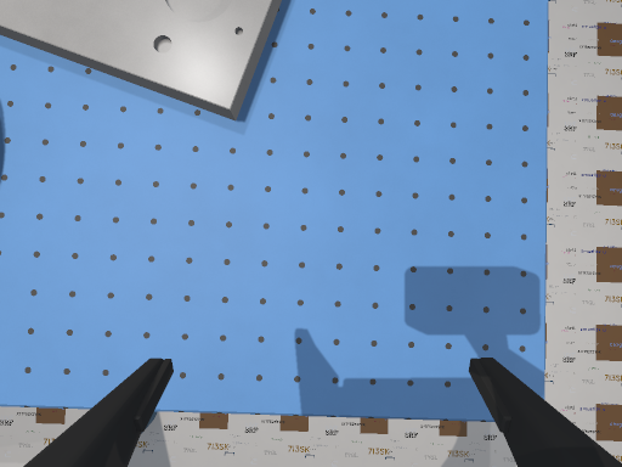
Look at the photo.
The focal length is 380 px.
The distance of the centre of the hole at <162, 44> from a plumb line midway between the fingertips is 17.0 cm.
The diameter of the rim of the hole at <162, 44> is 1.0 cm.
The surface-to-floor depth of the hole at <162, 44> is 0.4 cm.
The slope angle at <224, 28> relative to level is 0°.
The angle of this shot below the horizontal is 87°.
